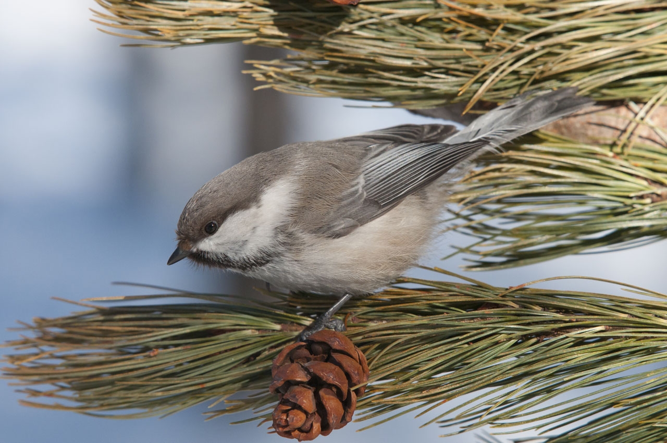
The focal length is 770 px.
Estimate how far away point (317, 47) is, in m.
0.21
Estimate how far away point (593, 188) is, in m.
0.21
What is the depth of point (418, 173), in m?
0.23
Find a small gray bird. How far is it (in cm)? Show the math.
Position in the image: (344, 201)
Edge pixels: (167, 261), (591, 101)
Span in pixels = √((591 - 167)² + (261 - 101)²) = 453 px
Real span ≈ 13.2 cm
Distance from the camera = focal length × real span / span in pixels = 770 × 13.2 / 453 = 22.4 cm
